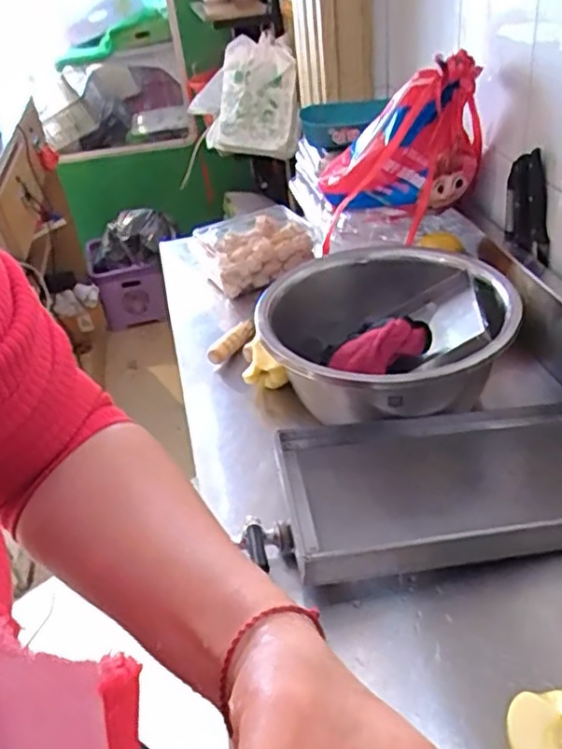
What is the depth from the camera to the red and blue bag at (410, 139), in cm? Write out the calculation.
Edge pixels: (475, 93), (321, 250)
True size parallel to the image plane: about 29.3 cm
Apparent size = sqrt((475 - 321)^2 + (250 - 93)^2) = 220 px
Focal length: about 660 px
Distance from the camera = focal length * true size / apparent size = 660 * 29.3 / 220 = 87.9 cm
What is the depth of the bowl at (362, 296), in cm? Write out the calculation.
Edge pixels: (256, 335), (522, 308)
True size parallel to the image plane: about 30.1 cm
Apparent size = sqrt((522 - 256)^2 + (335 - 308)^2) = 267 px
Distance from the camera = focal length * true size / apparent size = 660 * 30.1 / 267 = 74.4 cm
